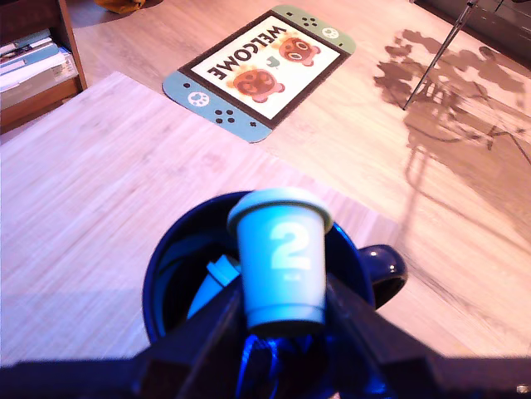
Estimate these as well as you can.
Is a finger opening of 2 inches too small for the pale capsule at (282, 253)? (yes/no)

no

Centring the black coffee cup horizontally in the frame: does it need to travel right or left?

right

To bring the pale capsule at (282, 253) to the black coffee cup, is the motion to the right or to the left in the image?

left

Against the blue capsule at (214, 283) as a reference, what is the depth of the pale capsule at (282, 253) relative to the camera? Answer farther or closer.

closer

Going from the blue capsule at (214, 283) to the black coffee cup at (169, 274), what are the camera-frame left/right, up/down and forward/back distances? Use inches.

left by 0.5 / up by 0.3 / back by 0.9

